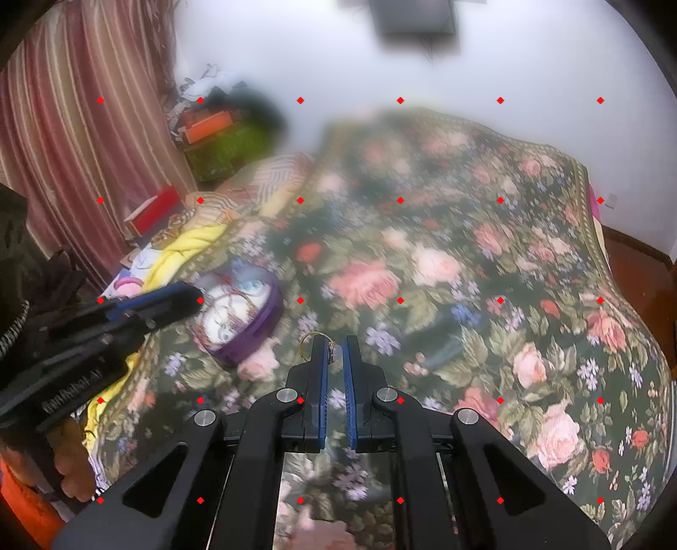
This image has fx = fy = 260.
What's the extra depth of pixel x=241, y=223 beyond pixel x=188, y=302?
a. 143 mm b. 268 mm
b
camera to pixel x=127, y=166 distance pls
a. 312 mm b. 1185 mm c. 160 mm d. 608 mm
b
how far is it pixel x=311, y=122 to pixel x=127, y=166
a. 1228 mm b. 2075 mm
a
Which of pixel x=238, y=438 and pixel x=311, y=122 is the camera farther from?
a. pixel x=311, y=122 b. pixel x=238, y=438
a
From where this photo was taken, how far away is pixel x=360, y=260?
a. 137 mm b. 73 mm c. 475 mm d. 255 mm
d
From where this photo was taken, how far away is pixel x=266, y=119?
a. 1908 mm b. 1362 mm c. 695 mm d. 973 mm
b
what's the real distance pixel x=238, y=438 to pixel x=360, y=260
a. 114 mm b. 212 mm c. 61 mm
b
